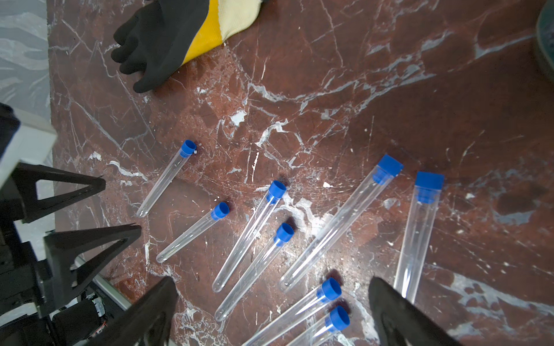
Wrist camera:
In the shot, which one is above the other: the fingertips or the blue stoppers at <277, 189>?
the blue stoppers at <277, 189>
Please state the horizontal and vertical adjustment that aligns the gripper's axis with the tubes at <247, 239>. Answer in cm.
left by 2.8cm, down by 7.6cm
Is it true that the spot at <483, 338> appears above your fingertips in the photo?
no
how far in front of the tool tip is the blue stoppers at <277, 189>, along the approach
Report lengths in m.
0.101m
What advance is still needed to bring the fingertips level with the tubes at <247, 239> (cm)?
10.7cm
